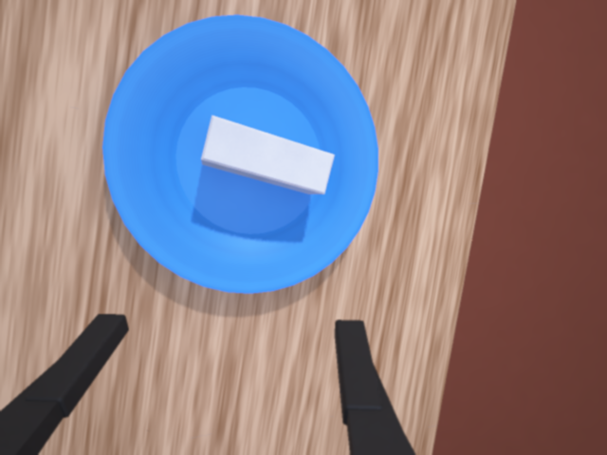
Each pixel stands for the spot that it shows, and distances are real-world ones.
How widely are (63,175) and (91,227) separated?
3.4cm

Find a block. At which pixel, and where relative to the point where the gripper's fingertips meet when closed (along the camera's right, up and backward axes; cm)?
(266, 157), offset (0.3, 7.3, -8.0)

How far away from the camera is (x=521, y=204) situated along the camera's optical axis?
1.189 m

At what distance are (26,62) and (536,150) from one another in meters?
1.400

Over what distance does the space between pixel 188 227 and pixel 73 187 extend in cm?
7.1

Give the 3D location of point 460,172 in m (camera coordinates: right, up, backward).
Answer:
(0.129, 0.045, -0.278)

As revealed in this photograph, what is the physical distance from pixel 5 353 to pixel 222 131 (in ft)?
0.613

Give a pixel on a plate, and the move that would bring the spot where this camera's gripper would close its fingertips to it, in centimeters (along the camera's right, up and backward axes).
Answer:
(225, 207), offset (-2.8, 4.6, -11.2)

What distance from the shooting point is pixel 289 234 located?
9.30 inches

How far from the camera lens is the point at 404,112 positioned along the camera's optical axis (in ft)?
0.849

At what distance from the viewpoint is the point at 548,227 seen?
123.4 cm

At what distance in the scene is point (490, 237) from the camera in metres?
1.167

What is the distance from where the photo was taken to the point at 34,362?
0.208m

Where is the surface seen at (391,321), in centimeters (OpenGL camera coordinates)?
(7.1, -7.7, -27.4)

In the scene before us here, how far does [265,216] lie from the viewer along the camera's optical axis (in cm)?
23.3

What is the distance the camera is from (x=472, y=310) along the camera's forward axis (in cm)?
117.7

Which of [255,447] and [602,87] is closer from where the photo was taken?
[255,447]

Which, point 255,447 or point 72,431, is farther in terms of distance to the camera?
point 255,447

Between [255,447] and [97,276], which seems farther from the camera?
[255,447]
